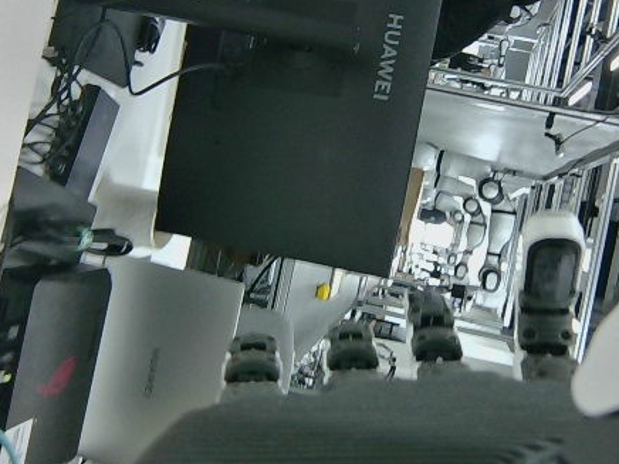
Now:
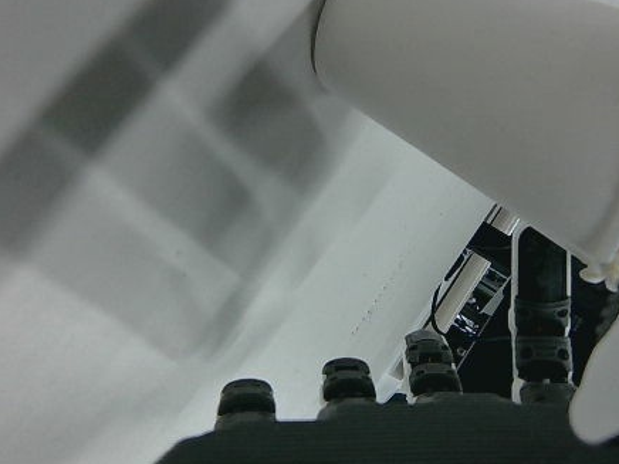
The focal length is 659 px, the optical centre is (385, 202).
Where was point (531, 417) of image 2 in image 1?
on the gripper
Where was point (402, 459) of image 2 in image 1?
on the gripper
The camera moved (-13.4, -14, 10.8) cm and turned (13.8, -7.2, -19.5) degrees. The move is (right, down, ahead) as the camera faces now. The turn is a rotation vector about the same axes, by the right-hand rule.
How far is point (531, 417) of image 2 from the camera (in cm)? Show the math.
In image 1: it moves with the camera, so can't triangulate
Depth ≈ 9.2 cm
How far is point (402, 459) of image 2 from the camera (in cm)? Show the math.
In image 1: it moves with the camera, so can't triangulate
Depth ≈ 8.7 cm
